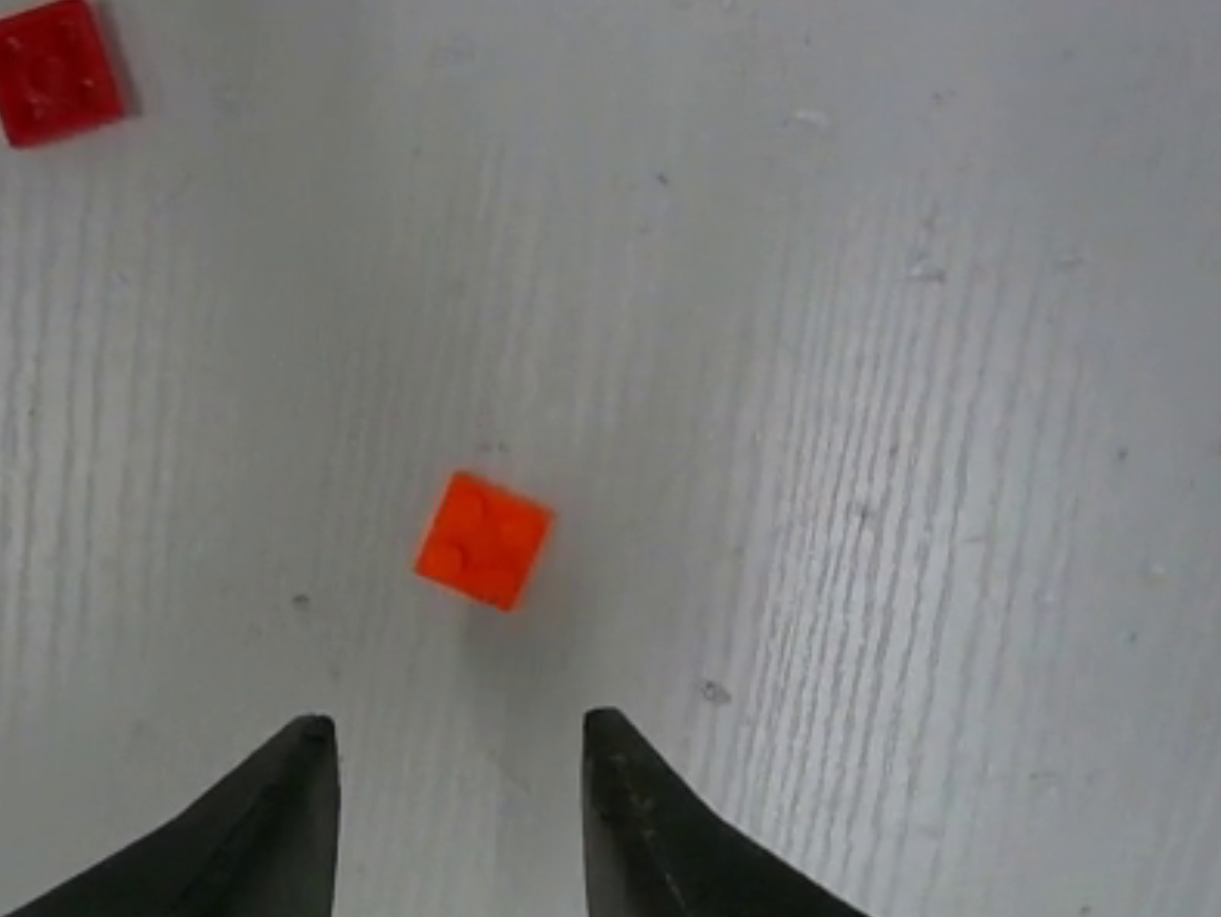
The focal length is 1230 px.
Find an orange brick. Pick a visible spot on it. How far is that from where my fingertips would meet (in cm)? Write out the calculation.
Where the fingertips would meet: pixel (459, 744), depth: about 14.9 cm
Orange brick: pixel (481, 540), depth: about 18.1 cm
Forward = object depth - fingertip depth = 18.1 - 14.9 = 3.2 cm
Right of the fingertips: about 0.2 cm
Down from the fingertips: about -2.6 cm
Distance = sqrt(forward^2 + right^2 + down^2) = sqrt(3.2^2 + 0.2^2 + (-2.6)^2) = 4.1 cm
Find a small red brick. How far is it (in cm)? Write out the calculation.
Pixel: (51, 69)
Opposite edges: (34, 6), (77, 135)
Apparent size = sqrt((77 - 34)^2 + (135 - 6)^2) = 136 px
Physical size: about 1.8 cm
Distance = focal length * physical size / apparent size = 1230 * 1.8 / 136 = 16.3 cm
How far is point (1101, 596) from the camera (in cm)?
18.2
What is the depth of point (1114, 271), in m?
0.17
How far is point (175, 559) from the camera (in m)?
0.18
